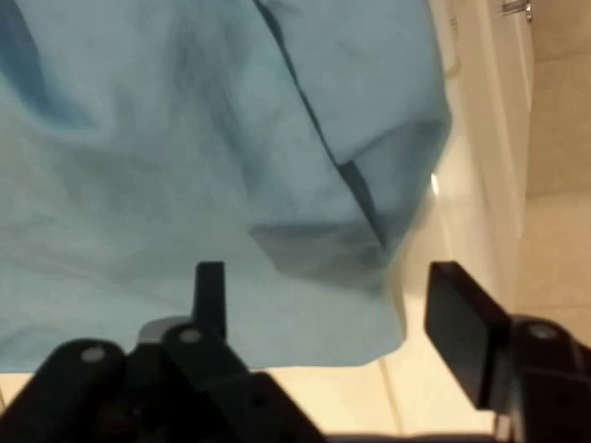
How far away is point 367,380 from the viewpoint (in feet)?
0.803

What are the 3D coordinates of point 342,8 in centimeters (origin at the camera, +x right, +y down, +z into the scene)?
(1.1, -5.4, 16.2)

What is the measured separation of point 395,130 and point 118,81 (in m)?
0.078

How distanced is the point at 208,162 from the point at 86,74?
0.141 ft

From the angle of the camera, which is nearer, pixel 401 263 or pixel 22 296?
pixel 401 263

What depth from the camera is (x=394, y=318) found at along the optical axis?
218 millimetres

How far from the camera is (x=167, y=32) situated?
0.164 m

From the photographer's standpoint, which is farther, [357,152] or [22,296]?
[22,296]

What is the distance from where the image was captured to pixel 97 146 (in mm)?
177

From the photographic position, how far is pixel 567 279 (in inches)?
47.97

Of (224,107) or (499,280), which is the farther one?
(499,280)

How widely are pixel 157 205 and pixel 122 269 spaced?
0.146 ft

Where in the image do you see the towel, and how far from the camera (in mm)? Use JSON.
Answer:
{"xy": [42, 184], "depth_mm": 196}

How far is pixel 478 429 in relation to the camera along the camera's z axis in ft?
0.786

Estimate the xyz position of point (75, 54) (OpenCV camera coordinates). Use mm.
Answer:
(-62, -47, 169)

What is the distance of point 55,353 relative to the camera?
4.40 inches

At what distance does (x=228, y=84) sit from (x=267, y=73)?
11 millimetres

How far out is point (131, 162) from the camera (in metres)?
0.182
